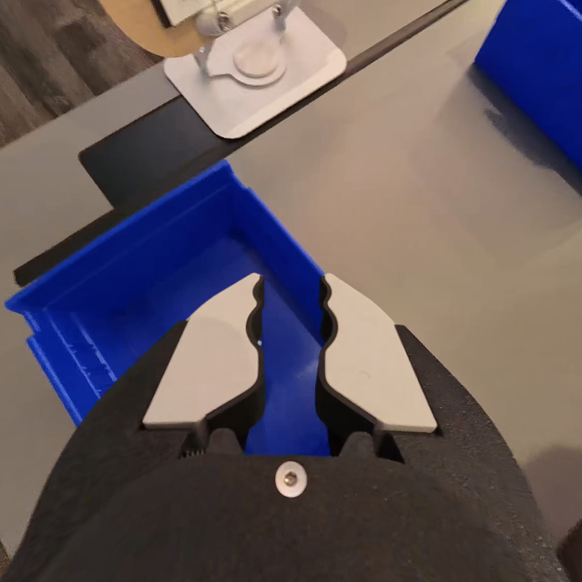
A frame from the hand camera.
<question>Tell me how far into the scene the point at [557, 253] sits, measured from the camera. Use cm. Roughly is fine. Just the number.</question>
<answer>34</answer>
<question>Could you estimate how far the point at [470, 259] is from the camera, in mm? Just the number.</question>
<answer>332</answer>
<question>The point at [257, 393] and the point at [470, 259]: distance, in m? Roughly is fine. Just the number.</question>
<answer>0.36</answer>
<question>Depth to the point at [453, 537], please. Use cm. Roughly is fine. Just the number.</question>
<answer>4</answer>
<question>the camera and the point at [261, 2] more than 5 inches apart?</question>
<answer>yep</answer>
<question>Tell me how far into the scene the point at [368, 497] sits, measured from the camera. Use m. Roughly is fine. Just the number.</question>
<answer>0.05</answer>
